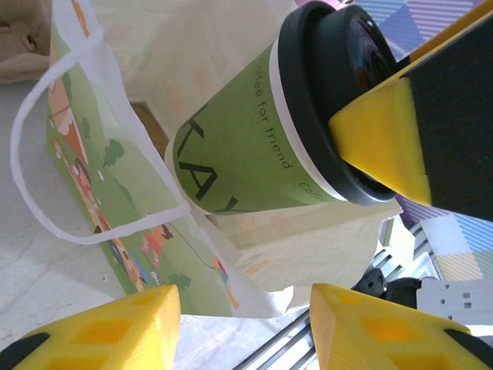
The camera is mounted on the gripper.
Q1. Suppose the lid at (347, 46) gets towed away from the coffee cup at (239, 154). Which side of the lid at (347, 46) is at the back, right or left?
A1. Left

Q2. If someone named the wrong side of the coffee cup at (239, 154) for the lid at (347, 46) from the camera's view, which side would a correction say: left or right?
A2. Right

